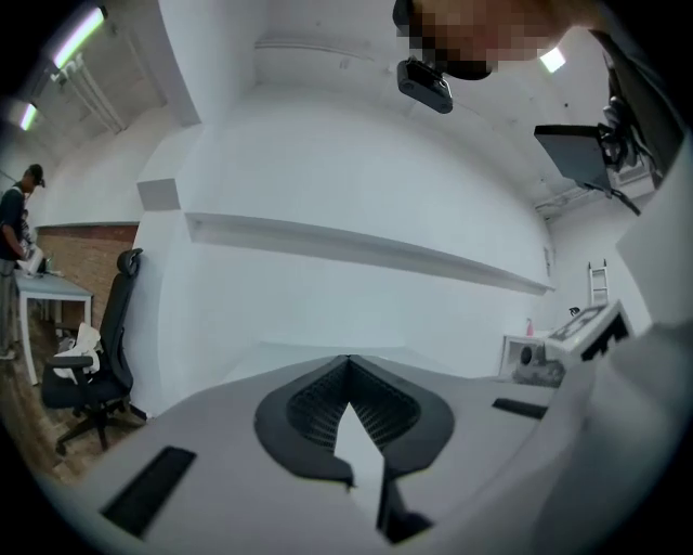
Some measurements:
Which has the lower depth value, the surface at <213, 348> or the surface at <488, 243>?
The surface at <213, 348>.

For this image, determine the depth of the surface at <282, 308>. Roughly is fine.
1.04m.

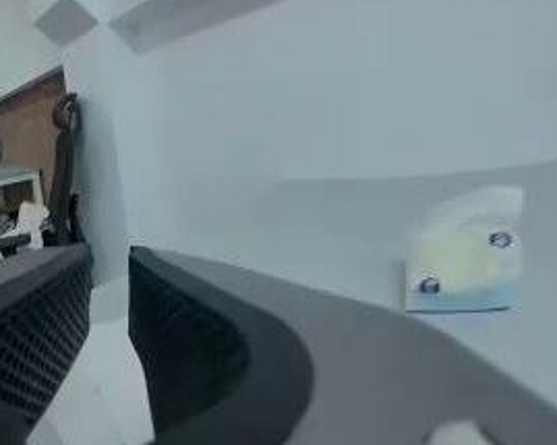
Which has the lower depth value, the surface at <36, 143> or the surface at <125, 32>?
The surface at <125, 32>.

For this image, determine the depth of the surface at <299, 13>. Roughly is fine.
0.93m.

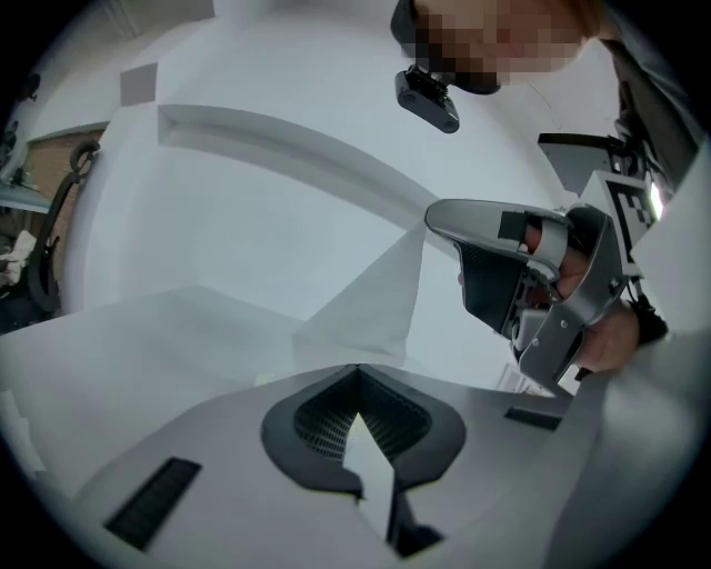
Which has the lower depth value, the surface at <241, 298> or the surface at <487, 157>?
The surface at <241, 298>.

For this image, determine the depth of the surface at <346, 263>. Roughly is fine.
0.80m.

